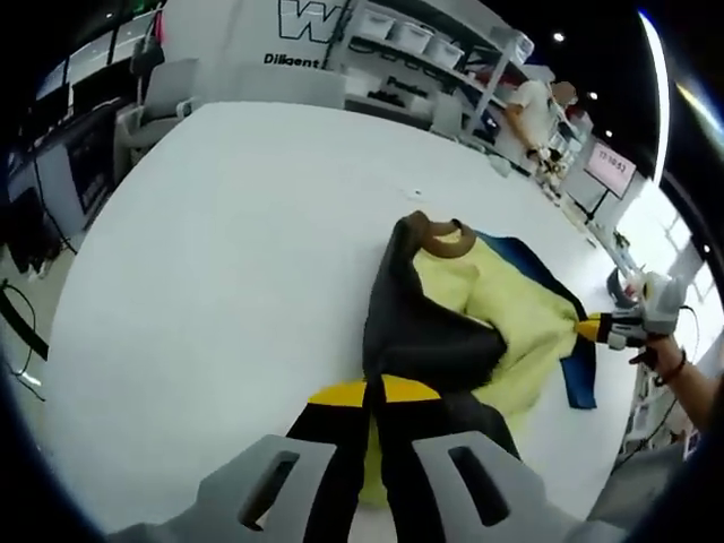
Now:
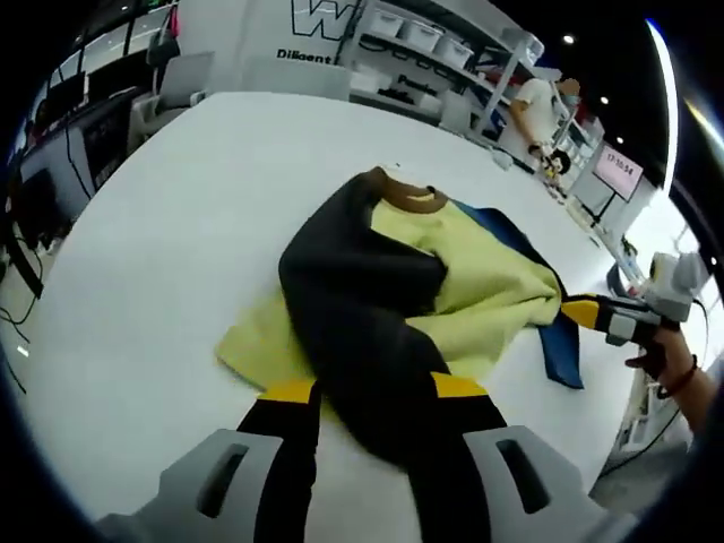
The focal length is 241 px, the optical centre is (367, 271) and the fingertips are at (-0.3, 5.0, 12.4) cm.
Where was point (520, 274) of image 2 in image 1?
[546, 310]
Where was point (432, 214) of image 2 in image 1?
[465, 256]
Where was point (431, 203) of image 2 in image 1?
[462, 243]
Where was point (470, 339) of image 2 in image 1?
[515, 396]
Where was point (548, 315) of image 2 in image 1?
[568, 346]
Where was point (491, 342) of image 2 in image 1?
[529, 394]
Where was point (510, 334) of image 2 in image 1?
[542, 379]
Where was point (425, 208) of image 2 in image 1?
[458, 251]
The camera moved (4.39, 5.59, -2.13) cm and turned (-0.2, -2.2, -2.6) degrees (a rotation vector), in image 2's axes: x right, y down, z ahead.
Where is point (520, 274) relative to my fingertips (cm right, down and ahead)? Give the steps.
Match in image 1: (546, 310)
Lens distortion: too large to triangulate
Estimated depth ≈ 19.3 cm
Right of the camera ≈ 14.4 cm
Down from the camera ≈ 0.2 cm
Offset = (right, down, depth) - fingertips = (14.4, 0.2, 19.3) - (-0.3, 5.0, 12.4) = (14.7, -4.8, 6.9) cm
Between the fingers? no
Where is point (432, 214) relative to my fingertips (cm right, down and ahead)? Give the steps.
Match in image 1: (465, 256)
Lens distortion: small
With the camera's turn undone = (465, 256) rotated by (0.2, 2.2, 2.6) degrees = (477, 260)
Shift in y = 260 - 214 = 46 px
Pixels from centre = 260 - 271 = -11 px
Depth = (focal length · move down - pixels from centre · move ahead) / shift = (241 · 5.59 - (-11) · (-2.13)) / 46 = (1347.19 - 23.43) / 46 = 1323.76 / 46 = 28.8 cm
Right of the camera ≈ 8.2 cm
Down from the camera ≈ -7.2 cm
Offset = (right, down, depth) - fingertips = (8.2, -7.2, 28.8) - (-0.3, 5.0, 12.4) = (8.5, -12.2, 16.4) cm
Between the fingers? no
